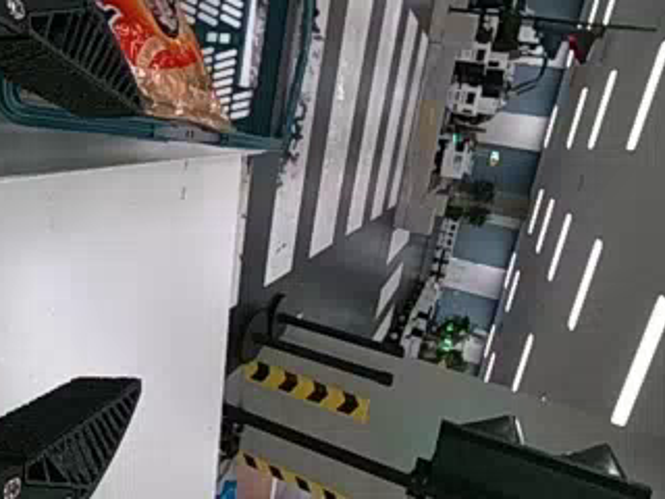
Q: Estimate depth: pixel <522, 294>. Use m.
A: 10.546 metres.
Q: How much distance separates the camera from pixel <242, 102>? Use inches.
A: 17.7 inches.
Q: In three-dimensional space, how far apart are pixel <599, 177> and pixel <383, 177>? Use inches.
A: 138.7 inches.
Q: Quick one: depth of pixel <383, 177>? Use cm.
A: 529.0 centimetres.
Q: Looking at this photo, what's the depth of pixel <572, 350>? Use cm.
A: 583.0 centimetres.
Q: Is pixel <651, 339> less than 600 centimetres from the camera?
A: Yep.
